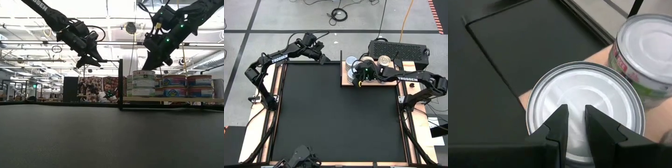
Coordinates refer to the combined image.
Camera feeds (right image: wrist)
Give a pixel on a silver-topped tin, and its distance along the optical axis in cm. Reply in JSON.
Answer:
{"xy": [577, 94], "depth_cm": 11.5}

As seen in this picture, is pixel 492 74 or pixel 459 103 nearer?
pixel 459 103

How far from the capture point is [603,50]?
0.834 feet

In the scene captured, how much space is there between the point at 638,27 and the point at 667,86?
2.49 inches

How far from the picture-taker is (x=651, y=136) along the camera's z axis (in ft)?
0.617

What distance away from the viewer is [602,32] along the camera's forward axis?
310 mm

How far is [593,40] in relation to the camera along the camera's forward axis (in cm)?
32.1

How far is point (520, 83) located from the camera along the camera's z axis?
0.276 m

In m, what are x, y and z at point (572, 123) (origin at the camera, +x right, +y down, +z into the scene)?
(0.008, 0.027, 0.104)

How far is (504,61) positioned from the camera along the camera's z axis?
0.979 feet

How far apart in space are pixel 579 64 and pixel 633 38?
64mm

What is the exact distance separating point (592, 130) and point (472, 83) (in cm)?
26.1

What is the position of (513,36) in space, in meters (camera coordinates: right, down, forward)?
(-0.100, -0.102, 0.328)

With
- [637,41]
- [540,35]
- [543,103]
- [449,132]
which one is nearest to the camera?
[543,103]

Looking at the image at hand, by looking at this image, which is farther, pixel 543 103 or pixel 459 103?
pixel 459 103

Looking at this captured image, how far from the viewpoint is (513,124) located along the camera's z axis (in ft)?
0.797

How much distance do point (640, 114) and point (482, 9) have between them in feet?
1.344

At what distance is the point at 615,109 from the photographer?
11.0 centimetres
